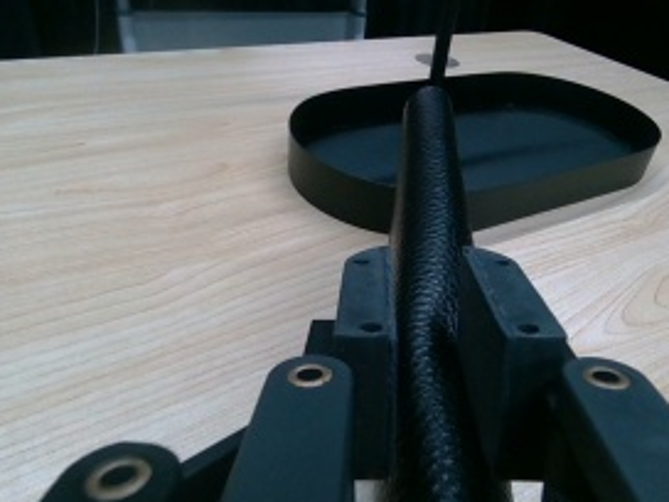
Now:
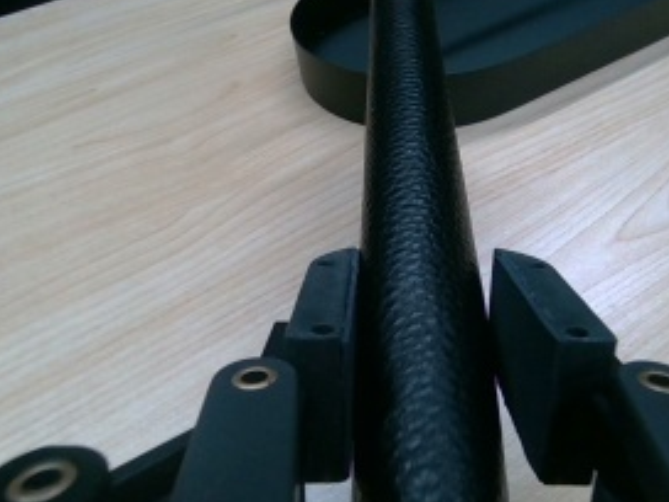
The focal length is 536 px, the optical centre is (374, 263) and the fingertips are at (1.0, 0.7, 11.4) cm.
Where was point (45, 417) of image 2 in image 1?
out of view
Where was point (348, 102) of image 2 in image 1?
[332, 198]
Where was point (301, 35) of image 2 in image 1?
[298, 133]
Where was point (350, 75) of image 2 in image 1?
[337, 174]
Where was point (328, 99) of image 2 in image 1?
[313, 193]
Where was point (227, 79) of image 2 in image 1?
[217, 160]
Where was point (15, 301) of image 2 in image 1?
out of view
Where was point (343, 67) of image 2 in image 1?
[331, 167]
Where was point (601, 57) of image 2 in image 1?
[549, 202]
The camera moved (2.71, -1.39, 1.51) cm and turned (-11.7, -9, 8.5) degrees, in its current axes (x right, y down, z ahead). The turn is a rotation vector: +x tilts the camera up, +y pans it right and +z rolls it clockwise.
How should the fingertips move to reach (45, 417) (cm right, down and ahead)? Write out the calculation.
Same point in image 1: out of view, so can't triangulate
Estimated depth ≈ 18.4 cm
Right of the camera = (x − centre x) × depth / focal length = (45 − 374) × 18.4 / 536 = -11.3 cm
Down from the camera = (y − centre y) × depth / focal length = (417 − 263) × 18.4 / 536 = 5.3 cm
Offset = (right, down, depth) − fingertips = (-11.3, 5.3, 18.4) − (1.0, 0.7, 11.4) = (-12.3, 4.6, 7.0) cm
Between the fingers? no
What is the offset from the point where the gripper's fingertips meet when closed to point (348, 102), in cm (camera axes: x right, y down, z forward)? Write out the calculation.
Same point in image 1: (332, 198)
Lens distortion: small
Without the rotation = (332, 198) rotated by (11.7, 9, -8.5) degrees = (398, 84)
Shift in x = 398 − 348 = 50 px
Pixels from centre = 398 − 374 = 24 px
Depth = (focal length × move right − pixels from centre × move ahead) / shift = (536 × 2.71 − 24 × 1.51) / 50 = (1452.56 − 36.24) / 50 = 1416.32 / 50 = 28.3 cm
Right of the camera = (x − centre x) × depth / focal length = (348 − 374) × 28.3 / 536 = -1.4 cm
Down from the camera = (y − centre y) × depth / focal length = (102 − 263) × 28.3 / 536 = -8.5 cm
Offset = (right, down, depth) − fingertips = (-1.4, -8.5, 28.3) − (1.0, 0.7, 11.4) = (-2.4, -9.2, 16.9) cm
Between the fingers? no
